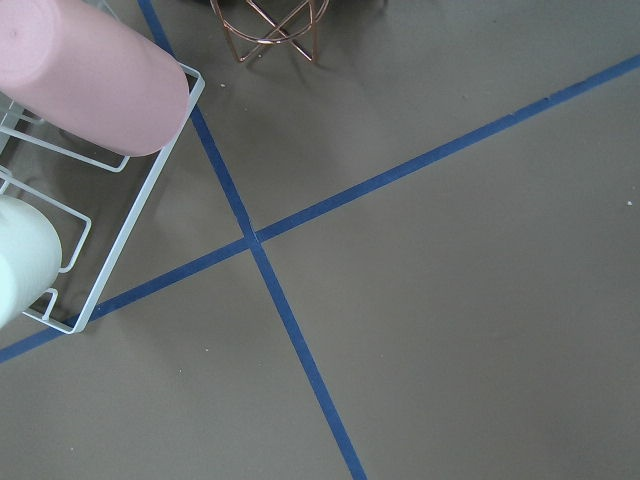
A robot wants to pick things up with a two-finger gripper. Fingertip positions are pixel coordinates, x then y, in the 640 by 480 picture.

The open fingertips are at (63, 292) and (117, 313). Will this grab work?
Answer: Yes

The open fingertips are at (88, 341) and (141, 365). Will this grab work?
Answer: No

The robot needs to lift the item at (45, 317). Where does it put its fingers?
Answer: [[99, 245], [126, 269]]

